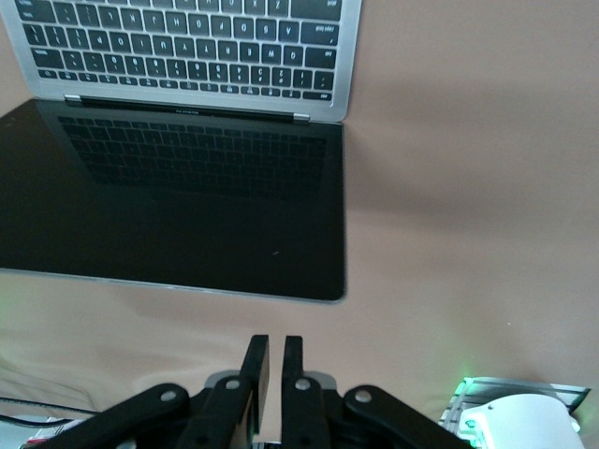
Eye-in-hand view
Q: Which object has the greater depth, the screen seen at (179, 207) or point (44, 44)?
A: Point (44, 44).
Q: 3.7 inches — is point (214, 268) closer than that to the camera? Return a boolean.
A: False
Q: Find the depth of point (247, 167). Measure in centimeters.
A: 27.9 centimeters.
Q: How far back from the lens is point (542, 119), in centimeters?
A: 33.7 centimeters.
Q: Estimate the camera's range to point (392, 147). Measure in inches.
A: 14.2 inches.
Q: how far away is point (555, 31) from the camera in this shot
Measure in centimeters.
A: 29.7 centimeters.
